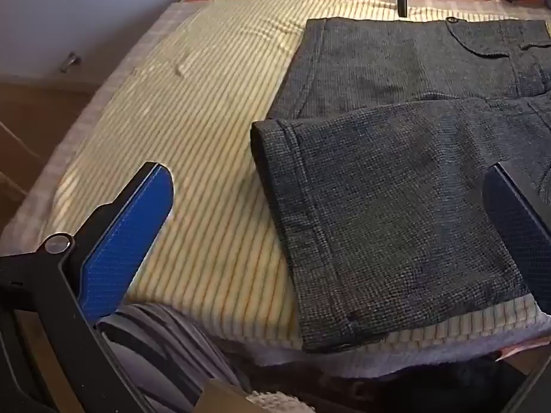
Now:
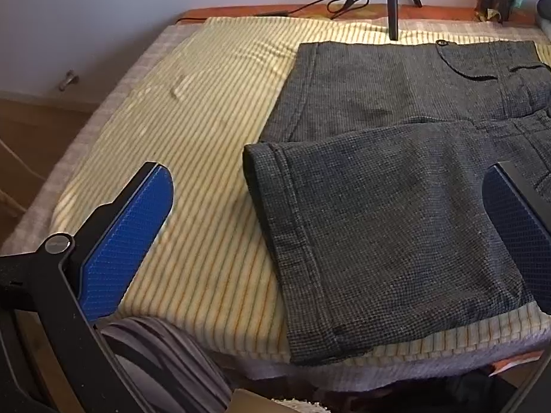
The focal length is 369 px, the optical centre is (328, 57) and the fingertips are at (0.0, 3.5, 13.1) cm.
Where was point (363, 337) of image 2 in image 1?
[379, 322]
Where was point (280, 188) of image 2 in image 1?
[289, 166]
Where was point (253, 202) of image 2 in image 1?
[262, 181]
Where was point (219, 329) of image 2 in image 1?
[227, 315]
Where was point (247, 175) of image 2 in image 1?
[255, 153]
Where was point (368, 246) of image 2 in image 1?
[381, 226]
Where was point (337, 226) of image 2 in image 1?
[349, 205]
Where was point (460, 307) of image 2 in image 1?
[477, 290]
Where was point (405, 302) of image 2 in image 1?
[420, 285]
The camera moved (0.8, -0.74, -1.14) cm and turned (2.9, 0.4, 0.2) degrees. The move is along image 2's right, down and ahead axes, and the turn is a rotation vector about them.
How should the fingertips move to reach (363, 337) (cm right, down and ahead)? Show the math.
Same point in image 1: (379, 322)
Lens distortion: too large to triangulate
Depth by eye ≈ 18.8 cm
Right of the camera ≈ 2.3 cm
Down from the camera ≈ 18.1 cm
From the fingertips = (right, down, depth) - fingertips = (2.3, 18.1, 18.8) - (0.0, 3.5, 13.1) = (2.3, 14.6, 5.7) cm
Between the fingers? no
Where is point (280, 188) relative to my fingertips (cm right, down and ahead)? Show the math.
Same point in image 1: (289, 166)
Lens distortion: small
Corrected for the turn = (289, 166) rotated by (-2.9, -0.4, -0.2) degrees = (286, 187)
Parallax in x = 286 - 280 = 6 px, too small to triangulate
Depth by eye ≈ 31.2 cm
Right of the camera ≈ -4.3 cm
Down from the camera ≈ 11.6 cm
From the fingertips = (right, down, depth) - fingertips = (-4.3, 11.6, 31.2) - (0.0, 3.5, 13.1) = (-4.3, 8.1, 18.1) cm
Between the fingers? no
